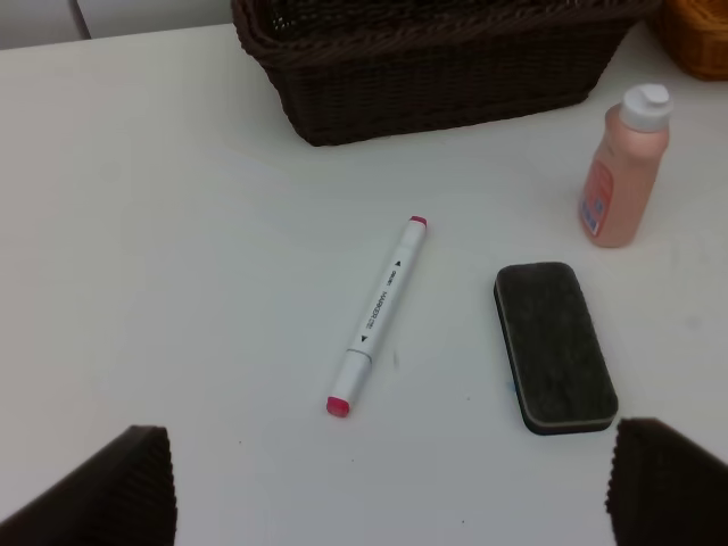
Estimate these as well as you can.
offset from gripper axis to the dark olive-brown basket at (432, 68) ... Right: 4.4 cm / up: 1.8 cm
left/right shift for the pink bottle ... Right: 15.4 cm
the pink bottle distance along gripper axis ... 32.0 cm
